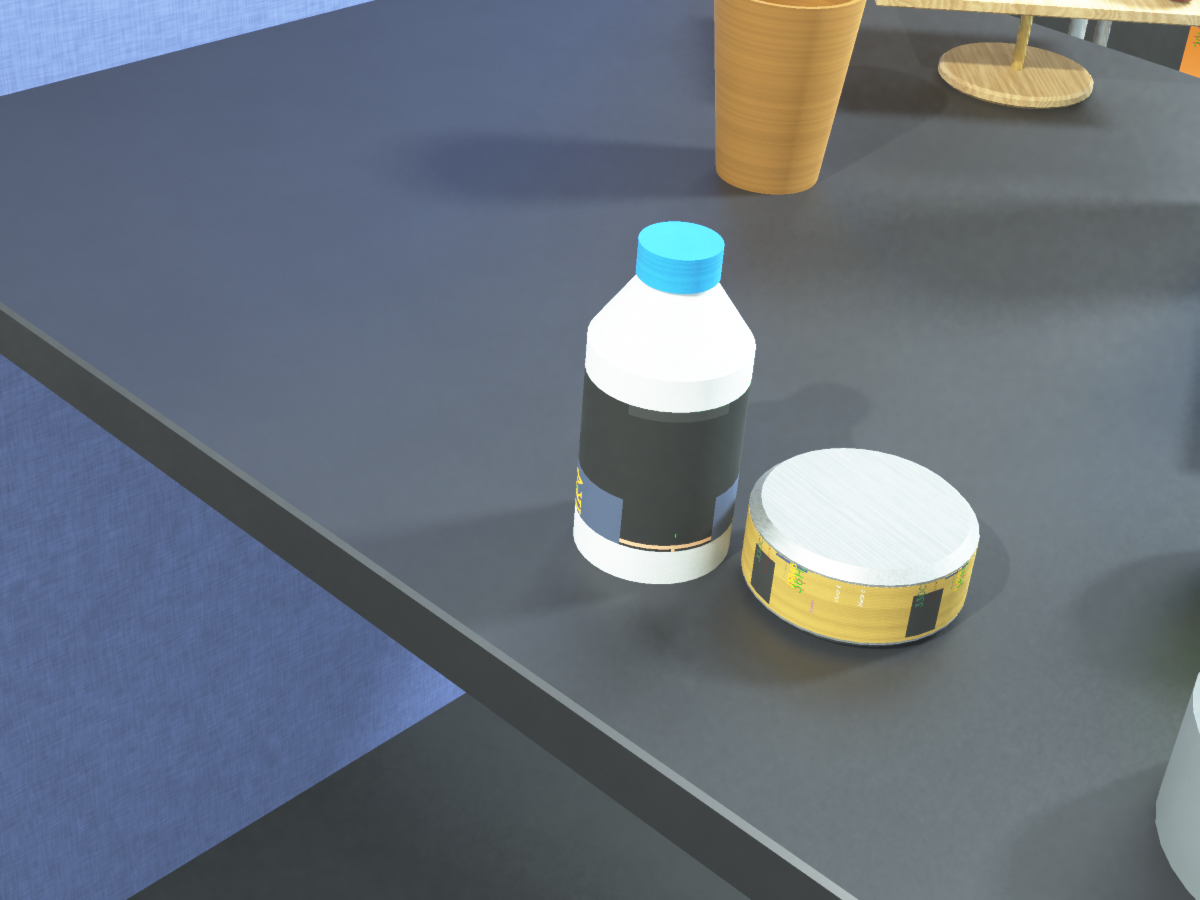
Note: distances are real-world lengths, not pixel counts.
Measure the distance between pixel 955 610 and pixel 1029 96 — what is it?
1.756 ft

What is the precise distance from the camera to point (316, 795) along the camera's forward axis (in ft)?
4.846

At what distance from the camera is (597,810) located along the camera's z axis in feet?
4.870

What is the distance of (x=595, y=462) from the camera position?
0.635 metres

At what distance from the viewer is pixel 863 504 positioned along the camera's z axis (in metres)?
0.641

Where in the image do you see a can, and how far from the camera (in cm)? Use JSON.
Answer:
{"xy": [859, 546], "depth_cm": 61.9}

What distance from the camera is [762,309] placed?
83.6cm

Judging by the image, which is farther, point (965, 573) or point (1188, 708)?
point (965, 573)

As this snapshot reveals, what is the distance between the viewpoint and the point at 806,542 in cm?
61.9

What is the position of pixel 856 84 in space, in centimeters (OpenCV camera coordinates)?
(16.1, -23.0, 109.2)

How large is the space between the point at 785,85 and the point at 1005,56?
0.288m

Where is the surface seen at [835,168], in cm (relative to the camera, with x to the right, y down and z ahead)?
(13.3, -15.9, 98.1)

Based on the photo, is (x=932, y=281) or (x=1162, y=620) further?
(x=932, y=281)

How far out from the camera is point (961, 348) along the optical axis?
0.817 metres

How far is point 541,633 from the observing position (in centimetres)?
62.1

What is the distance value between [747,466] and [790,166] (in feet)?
0.892

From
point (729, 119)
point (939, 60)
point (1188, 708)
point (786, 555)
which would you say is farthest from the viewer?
point (939, 60)
